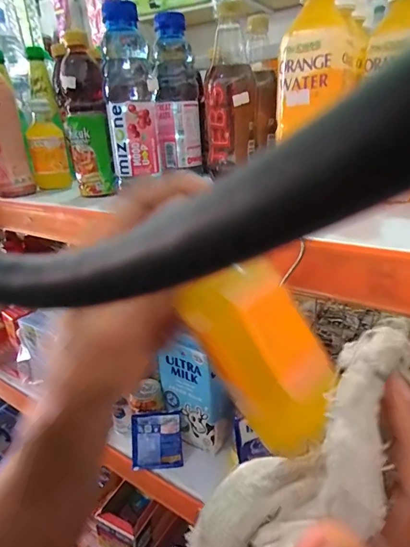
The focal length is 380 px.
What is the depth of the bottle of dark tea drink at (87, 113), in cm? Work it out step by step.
Opposite edges: (74, 29), (96, 196)
Actual size ≈ 21.4 cm
Size in the image = sqrt((96 - 74)^2 + (196 - 29)^2) = 168 px
Distance = focal length * actual size / size in the image = 380 * 21.4 / 168 = 48.4 cm
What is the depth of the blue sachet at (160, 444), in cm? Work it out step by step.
Opposite edges: (157, 412), (157, 469)
Actual size ≈ 8.5 cm
Size in the image = 469 - 412 = 57 px
Distance = focal length * actual size / size in the image = 380 * 8.5 / 57 = 56.7 cm
